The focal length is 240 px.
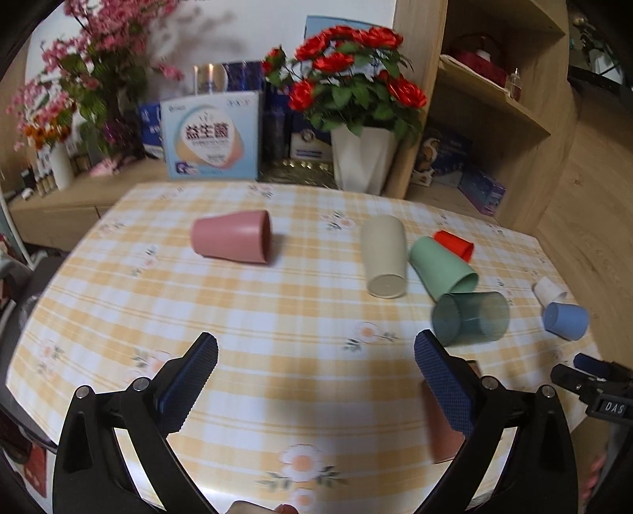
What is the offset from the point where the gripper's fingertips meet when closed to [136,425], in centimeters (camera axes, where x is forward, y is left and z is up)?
(-8.7, 5.1, -1.2)

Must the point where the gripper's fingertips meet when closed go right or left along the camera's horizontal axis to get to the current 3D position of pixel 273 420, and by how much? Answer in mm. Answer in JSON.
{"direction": "left", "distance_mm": 39}

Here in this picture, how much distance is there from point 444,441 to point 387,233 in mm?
273

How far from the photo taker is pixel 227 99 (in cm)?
46.3

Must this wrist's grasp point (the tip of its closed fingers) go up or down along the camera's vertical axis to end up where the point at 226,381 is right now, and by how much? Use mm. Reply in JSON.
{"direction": "down", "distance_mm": 84}

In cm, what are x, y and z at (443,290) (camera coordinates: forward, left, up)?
(28.2, -16.6, -3.6)

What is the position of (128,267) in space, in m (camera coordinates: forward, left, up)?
(0.300, 0.291, -0.008)

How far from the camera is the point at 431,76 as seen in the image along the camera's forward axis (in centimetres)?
34.2

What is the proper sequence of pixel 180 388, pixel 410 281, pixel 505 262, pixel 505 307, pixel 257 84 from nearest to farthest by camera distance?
pixel 180 388, pixel 505 307, pixel 410 281, pixel 505 262, pixel 257 84

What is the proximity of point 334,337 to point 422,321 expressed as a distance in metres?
0.12

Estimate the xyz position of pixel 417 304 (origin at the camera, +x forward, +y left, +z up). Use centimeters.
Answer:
(31.8, -14.5, -5.8)

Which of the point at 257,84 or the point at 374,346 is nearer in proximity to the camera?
the point at 374,346

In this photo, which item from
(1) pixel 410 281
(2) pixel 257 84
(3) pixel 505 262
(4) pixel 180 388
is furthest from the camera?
(2) pixel 257 84

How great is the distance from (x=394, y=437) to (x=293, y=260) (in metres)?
0.27

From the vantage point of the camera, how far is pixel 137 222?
0.39 m

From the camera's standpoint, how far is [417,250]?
344 millimetres

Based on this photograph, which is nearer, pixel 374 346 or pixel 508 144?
pixel 374 346

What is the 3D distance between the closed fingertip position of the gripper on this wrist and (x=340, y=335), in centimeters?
15.2

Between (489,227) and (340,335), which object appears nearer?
(340,335)

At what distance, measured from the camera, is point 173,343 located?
231mm

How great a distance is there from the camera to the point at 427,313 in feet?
1.01

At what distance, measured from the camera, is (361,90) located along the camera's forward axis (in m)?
0.33

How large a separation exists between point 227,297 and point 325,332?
0.13m

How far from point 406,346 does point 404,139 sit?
0.43m

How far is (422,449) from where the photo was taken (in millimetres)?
172

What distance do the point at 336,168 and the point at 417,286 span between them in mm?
371

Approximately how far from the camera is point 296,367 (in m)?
0.24
